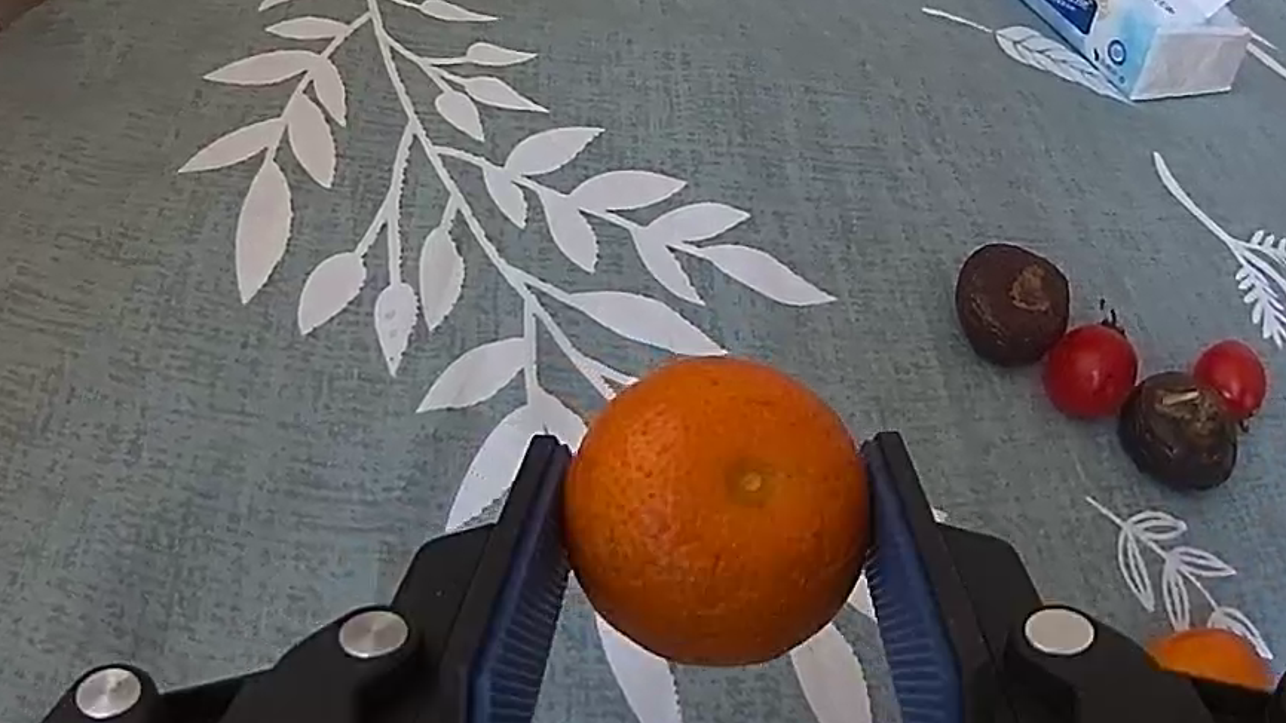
Does moving the brown kiwi-like fruit at <1009, 294> to the image centre require increasing its x-coordinate?
No

In 'from the camera, the orange at <712, 508> is on the ___ of the brown kiwi-like fruit at <1009, 294>', which option is incorrect, left or right?
Right

Moving straight from the camera at a steady speed, which of the orange at <712, 508> or the brown kiwi-like fruit at <1009, 294> would be reached later?
The brown kiwi-like fruit

